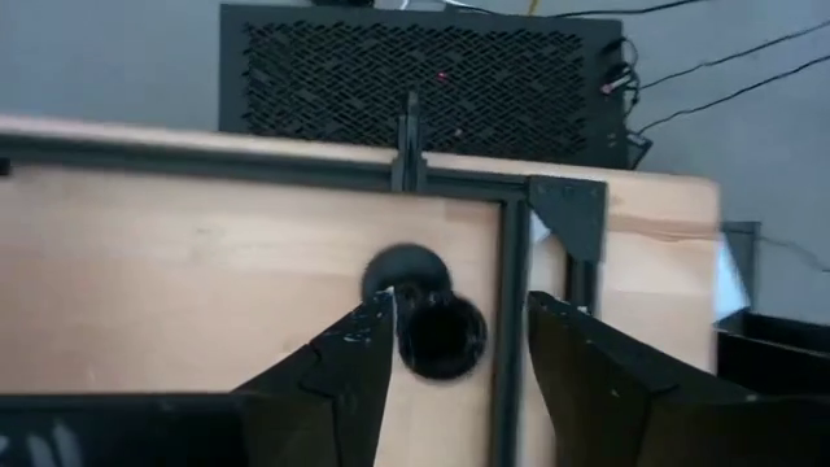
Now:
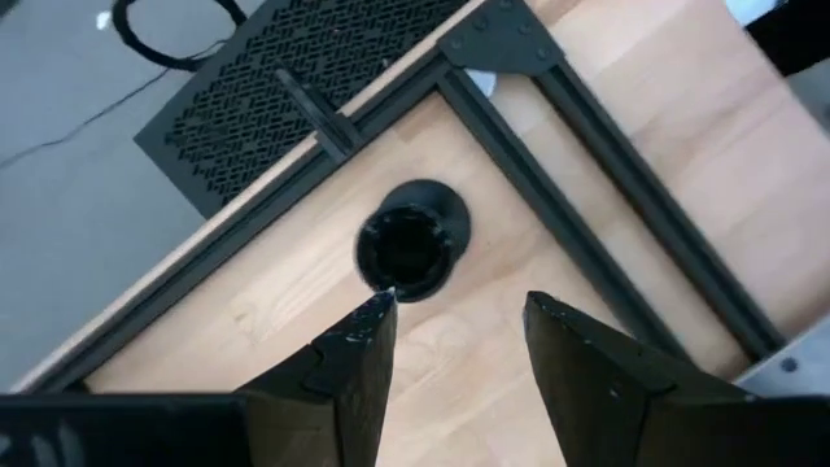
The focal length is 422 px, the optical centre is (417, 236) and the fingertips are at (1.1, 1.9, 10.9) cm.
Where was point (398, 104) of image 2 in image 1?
[468, 190]
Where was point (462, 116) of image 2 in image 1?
[504, 237]
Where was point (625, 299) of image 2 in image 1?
[504, 444]
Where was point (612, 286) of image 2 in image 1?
[503, 433]
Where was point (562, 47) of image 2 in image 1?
[602, 253]
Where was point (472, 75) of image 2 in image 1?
[533, 218]
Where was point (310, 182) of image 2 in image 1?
[353, 182]
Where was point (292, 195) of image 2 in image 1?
[331, 179]
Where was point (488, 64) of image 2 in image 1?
[550, 221]
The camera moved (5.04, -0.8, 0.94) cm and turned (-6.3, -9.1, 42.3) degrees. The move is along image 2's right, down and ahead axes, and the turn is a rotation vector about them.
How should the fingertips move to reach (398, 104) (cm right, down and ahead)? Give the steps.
Match in image 1: (468, 190)
Lens distortion: small
Corrected for the turn = (468, 190) rotated by (6.3, 9.1, -42.3) degrees = (470, 97)
Shift in x = 470 − 398 = 72 px
Pixels from centre = 470 − 417 = 53 px
Depth = (focal length × move right − pixels from centre × move ahead) / shift = (422 × 5.04 − 53 × 0.94) / 72 = (2126.88 − 49.82) / 72 = 2077.06 / 72 = 28.8 cm
Right of the camera = (x − centre x) × depth / focal length = (398 − 417) × 28.8 / 422 = -1.3 cm
Down from the camera = (y − centre y) × depth / focal length = (104 − 236) × 28.8 / 422 = -9.0 cm
From the fingertips = (right, down, depth) − fingertips = (-1.3, -9.0, 28.8) − (1.1, 1.9, 10.9) = (-2.4, -10.9, 17.9) cm
Would closing now pinch that exact spot? no
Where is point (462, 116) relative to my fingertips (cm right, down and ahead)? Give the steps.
Match in image 1: (504, 237)
Lens distortion: small
Corrected for the turn = (504, 237) rotated by (6.3, 9.1, -42.3) degrees = (532, 107)
Shift in x = 532 − 462 = 70 px
Pixels from centre = 532 − 417 = 115 px
Depth = (focal length × move right − pixels from centre × move ahead) / shift = (422 × 5.04 − 115 × 0.94) / 70 = (2126.88 − 108.1) / 70 = 2018.78 / 70 = 28.8 cm
Right of the camera = (x − centre x) × depth / focal length = (462 − 417) × 28.8 / 422 = 3.1 cm
Down from the camera = (y − centre y) × depth / focal length = (116 − 236) × 28.8 / 422 = -8.2 cm
From the fingertips = (right, down, depth) − fingertips = (3.1, -8.2, 28.8) − (1.1, 1.9, 10.9) = (2.0, -10.1, 17.9) cm
Would closing now pinch that exact spot? no
